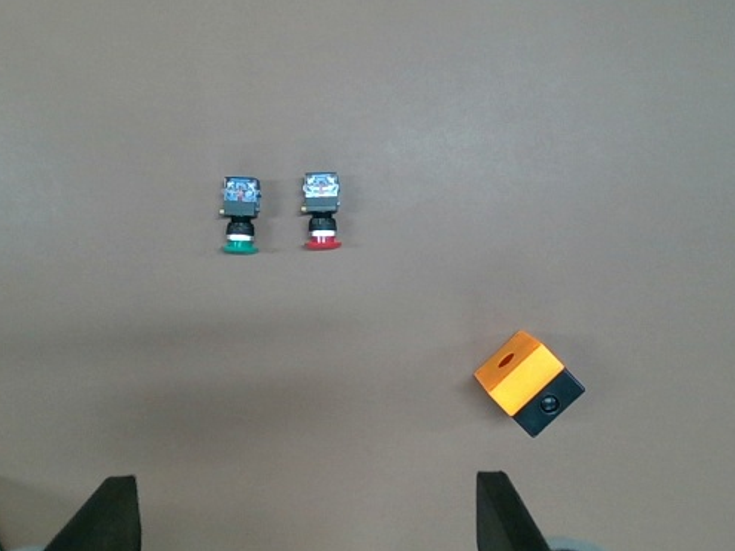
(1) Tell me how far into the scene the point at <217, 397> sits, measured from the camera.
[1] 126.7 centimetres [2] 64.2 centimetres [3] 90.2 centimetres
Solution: [2]
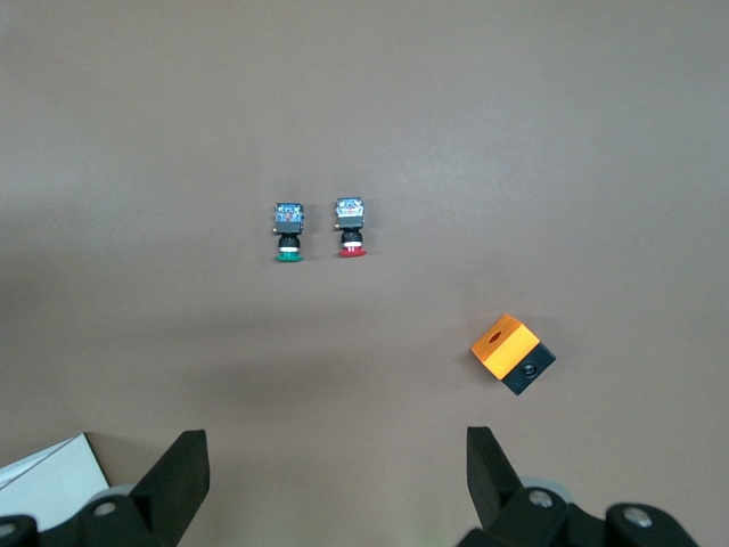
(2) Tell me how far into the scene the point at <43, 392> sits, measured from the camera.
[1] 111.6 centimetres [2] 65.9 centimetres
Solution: [2]
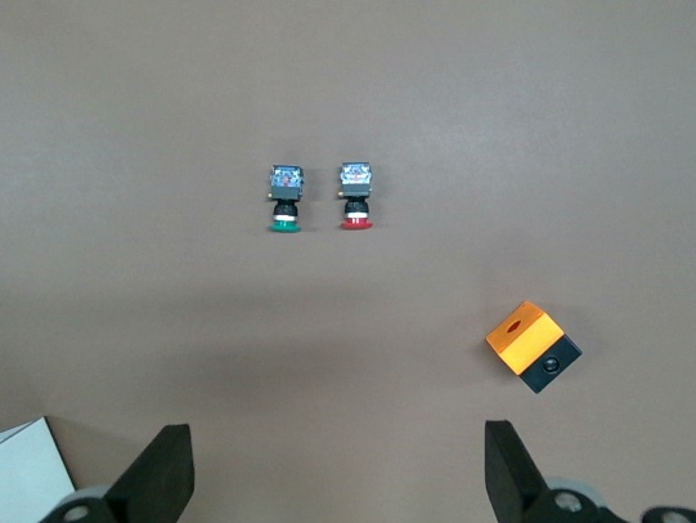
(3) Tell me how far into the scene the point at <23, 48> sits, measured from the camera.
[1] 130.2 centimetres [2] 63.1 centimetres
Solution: [2]
